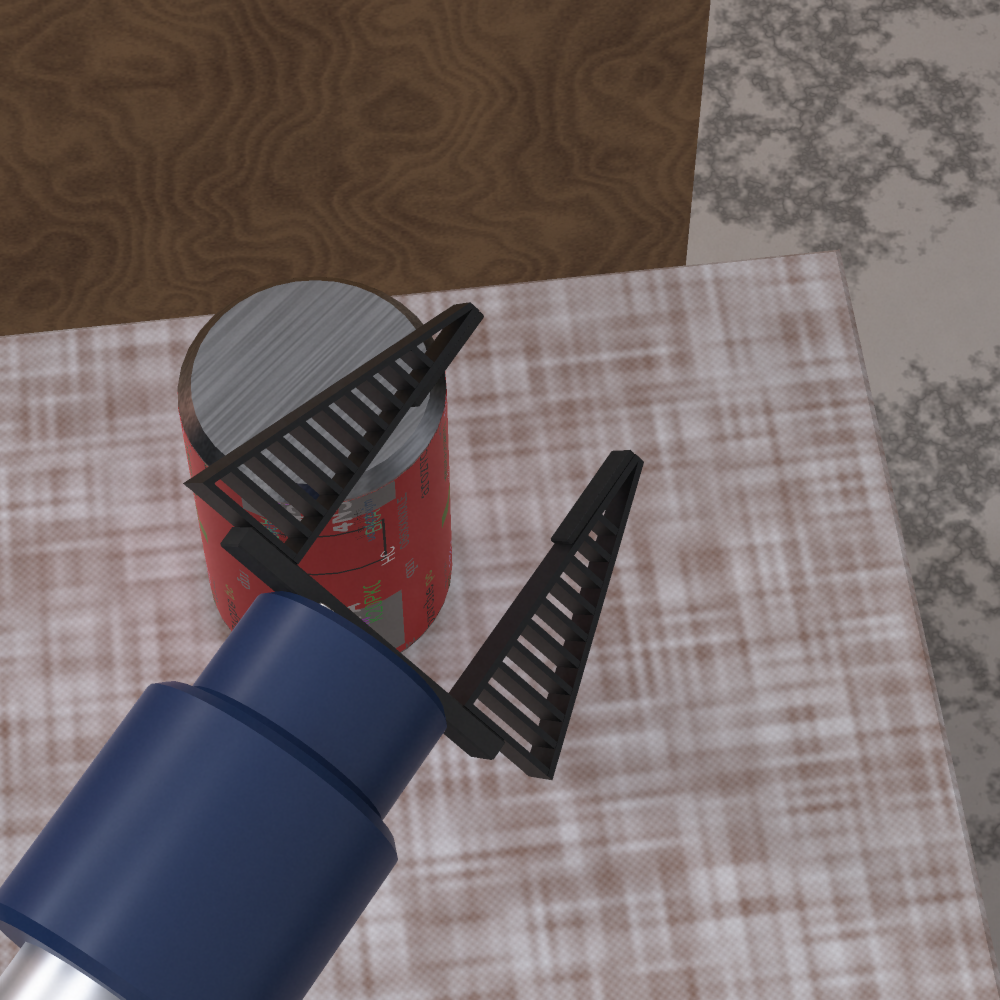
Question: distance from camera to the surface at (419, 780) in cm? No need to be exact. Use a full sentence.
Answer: The distance between the lens and the surface at (419, 780) is 87 cm.

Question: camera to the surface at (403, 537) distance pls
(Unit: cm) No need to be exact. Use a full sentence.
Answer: The scene depth at the surface at (403, 537) is 83 cm.

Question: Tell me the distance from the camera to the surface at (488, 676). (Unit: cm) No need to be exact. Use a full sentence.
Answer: Relative to the camera, the surface at (488, 676) sits at a depth of 73 cm.

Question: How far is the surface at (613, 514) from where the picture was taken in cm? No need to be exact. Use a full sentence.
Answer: The camera is separated from the surface at (613, 514) by 75 cm.

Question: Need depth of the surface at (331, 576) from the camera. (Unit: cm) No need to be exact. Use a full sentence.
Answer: The estimated depth of the surface at (331, 576) from the camera is 83 cm.

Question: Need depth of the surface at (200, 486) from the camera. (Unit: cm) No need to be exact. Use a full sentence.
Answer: The surface at (200, 486) has a depth from the camera of 70 cm.

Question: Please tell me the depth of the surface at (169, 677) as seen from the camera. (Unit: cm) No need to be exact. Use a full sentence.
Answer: The surface at (169, 677) is at a depth of 89 cm.

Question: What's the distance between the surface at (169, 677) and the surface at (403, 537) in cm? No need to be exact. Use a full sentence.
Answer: The actual distance between the surface at (169, 677) and the surface at (403, 537) is close to 10 cm.

